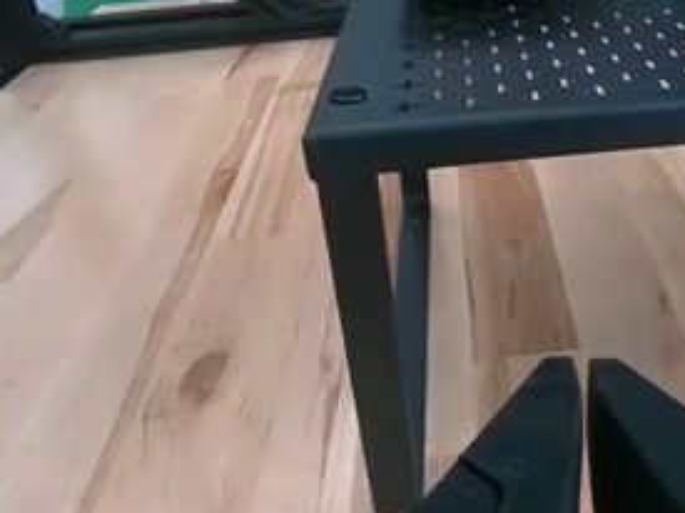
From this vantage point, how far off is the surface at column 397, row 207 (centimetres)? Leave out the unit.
44.5
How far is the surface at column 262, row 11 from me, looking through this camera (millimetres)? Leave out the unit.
760
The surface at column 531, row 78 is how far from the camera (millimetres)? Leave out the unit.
206
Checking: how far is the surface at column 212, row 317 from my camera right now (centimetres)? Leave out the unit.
39.1
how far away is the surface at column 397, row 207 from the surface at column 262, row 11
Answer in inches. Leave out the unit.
15.1
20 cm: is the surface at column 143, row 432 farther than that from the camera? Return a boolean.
true
